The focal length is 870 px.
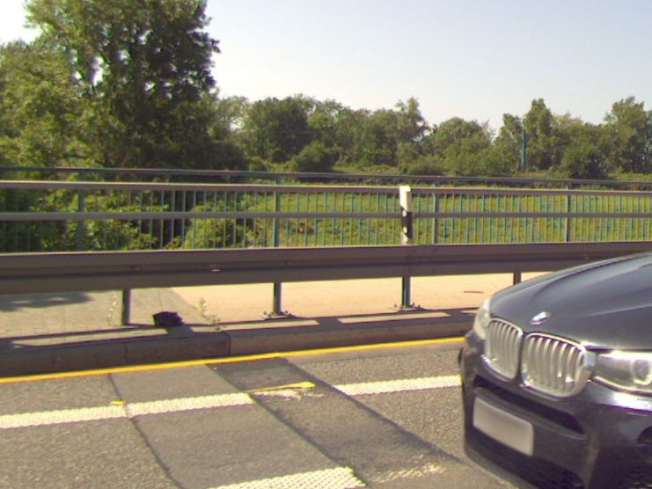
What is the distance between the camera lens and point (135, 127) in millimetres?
52236

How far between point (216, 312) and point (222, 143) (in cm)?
4923

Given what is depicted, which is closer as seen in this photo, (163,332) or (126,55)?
(163,332)

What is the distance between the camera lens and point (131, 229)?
514 inches

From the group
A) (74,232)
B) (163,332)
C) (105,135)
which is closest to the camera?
(163,332)

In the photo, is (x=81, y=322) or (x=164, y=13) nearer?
(x=81, y=322)

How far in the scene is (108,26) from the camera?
51738 mm

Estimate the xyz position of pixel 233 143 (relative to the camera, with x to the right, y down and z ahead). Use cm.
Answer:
(-565, -623, 5729)

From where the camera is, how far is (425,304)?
28.9ft

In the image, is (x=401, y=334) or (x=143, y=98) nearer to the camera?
(x=401, y=334)

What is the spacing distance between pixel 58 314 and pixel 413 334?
10.2ft

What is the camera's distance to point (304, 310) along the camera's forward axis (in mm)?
8452

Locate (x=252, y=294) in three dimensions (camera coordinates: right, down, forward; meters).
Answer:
(-0.73, 0.49, 9.54)

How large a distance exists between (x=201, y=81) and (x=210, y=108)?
1.78 metres

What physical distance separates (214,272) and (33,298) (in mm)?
2146

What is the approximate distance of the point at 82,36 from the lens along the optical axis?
52.1 meters

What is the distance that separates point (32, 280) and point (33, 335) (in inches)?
16.8

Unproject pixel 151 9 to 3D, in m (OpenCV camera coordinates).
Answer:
(-9.68, -12.97, 51.46)

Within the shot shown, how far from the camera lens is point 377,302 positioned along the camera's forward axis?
8.80 m

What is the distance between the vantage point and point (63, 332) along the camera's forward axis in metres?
7.64

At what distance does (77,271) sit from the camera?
7.48m

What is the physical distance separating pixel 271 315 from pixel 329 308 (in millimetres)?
597

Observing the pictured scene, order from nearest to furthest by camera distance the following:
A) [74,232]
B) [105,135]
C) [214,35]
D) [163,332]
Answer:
1. [163,332]
2. [74,232]
3. [105,135]
4. [214,35]
